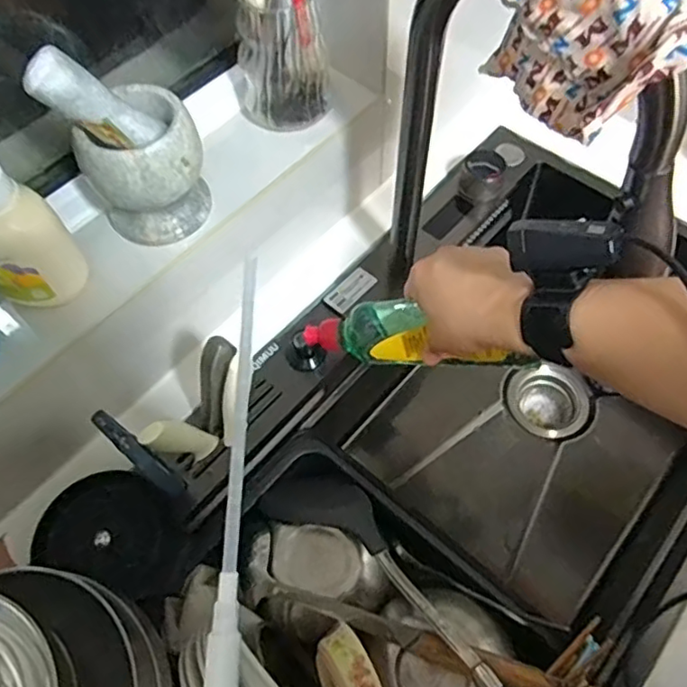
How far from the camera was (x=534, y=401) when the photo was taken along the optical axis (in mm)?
888

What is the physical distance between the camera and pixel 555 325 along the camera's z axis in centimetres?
41.1

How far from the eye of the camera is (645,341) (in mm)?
370

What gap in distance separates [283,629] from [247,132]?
19.55 inches

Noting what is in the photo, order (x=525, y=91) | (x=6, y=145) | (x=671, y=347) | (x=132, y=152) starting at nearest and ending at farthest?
(x=671, y=347)
(x=525, y=91)
(x=132, y=152)
(x=6, y=145)

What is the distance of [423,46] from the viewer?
0.455 metres

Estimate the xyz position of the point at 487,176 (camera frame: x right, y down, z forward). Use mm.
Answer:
(172, -199, 723)

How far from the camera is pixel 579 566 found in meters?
1.036

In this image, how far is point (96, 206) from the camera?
1.835ft

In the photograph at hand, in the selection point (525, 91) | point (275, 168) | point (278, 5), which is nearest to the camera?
point (525, 91)

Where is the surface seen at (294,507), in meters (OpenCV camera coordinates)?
(-0.049, 0.165, 0.611)

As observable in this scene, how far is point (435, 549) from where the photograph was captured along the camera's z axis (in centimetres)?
59.2

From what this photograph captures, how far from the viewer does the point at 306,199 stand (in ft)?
2.250

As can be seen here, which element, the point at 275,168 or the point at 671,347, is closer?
the point at 671,347

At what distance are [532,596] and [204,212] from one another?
87.3 cm

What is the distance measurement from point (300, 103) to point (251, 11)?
0.092 m

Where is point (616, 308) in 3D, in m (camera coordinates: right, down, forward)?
(0.176, -0.022, 0.391)

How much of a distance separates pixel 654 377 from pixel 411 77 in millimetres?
292

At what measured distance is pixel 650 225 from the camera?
411mm

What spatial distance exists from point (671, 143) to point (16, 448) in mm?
598

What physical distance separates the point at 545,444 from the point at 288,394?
0.368 m

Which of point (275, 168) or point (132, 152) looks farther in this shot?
point (275, 168)

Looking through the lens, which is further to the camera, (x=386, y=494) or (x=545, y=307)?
(x=386, y=494)
